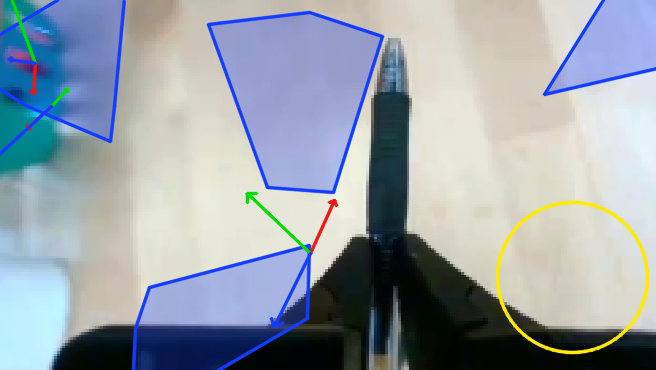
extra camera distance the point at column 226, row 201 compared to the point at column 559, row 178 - 51 millimetres
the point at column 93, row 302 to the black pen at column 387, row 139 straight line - 254 millimetres
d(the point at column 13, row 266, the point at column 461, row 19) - 351 millimetres
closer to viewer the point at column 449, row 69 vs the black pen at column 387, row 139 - The black pen at column 387, row 139
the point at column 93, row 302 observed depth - 258 millimetres
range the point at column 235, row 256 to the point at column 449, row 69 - 174 millimetres
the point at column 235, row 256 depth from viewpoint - 236 millimetres
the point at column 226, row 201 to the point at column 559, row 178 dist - 197 millimetres
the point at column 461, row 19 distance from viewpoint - 224 millimetres
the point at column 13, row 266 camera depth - 279 millimetres
